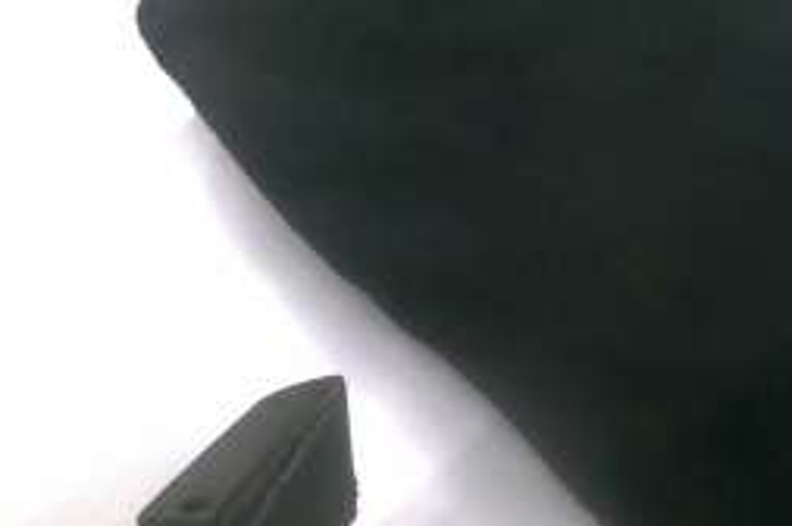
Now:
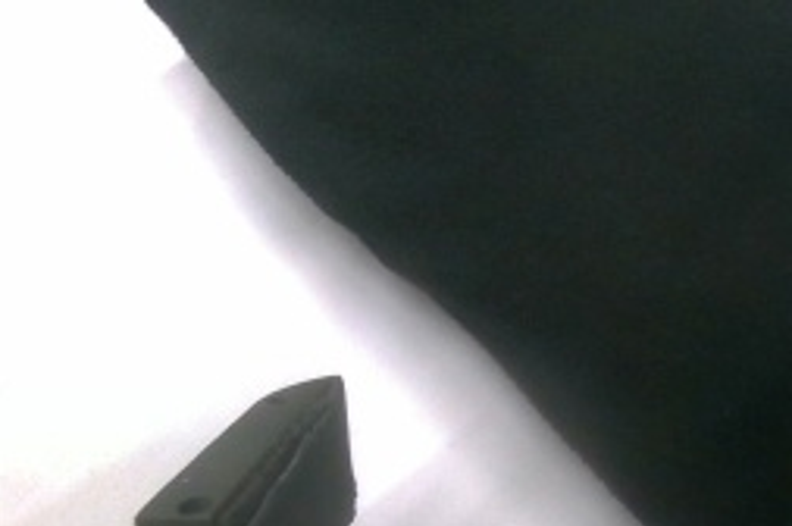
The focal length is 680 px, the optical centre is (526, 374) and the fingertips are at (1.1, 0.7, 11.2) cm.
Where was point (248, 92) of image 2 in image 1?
[261, 155]
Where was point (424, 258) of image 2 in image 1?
[421, 304]
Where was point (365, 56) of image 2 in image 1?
[375, 117]
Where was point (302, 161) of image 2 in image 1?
[312, 221]
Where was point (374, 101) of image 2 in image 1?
[382, 160]
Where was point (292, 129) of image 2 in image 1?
[306, 193]
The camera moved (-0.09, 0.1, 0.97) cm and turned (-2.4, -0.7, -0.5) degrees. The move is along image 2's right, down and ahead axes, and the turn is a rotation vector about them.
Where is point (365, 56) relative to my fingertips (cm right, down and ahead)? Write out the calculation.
Match in image 1: (375, 117)
Lens distortion: small
Corrected for the turn = (375, 117) rotated by (2.4, 0.7, 0.5) degrees = (384, 83)
Parallax in y = 83 − 56 = 27 px
Pixels from centre = 83 − 374 = -291 px
Depth = (focal length × move down − pixels from centre × move ahead) ÷ parallax = (680 × 0.1 − (-291) × 0.97) ÷ 27 = (68 − (-282.27)) ÷ 27 = 350.27 ÷ 27 = 13.0 cm
Right of the camera = (x − centre x) × depth ÷ focal length = (365 − 526) × 13.0 ÷ 680 = -3.1 cm
Down from the camera = (y − centre y) × depth ÷ focal length = (56 − 374) × 13.0 ÷ 680 = -6.1 cm
From the fingertips = (right, down, depth) − fingertips = (-3.1, -6.1, 13.0) − (1.1, 0.7, 11.2) = (-4.2, -6.8, 1.8) cm
Would the fingertips close on that exact spot? no
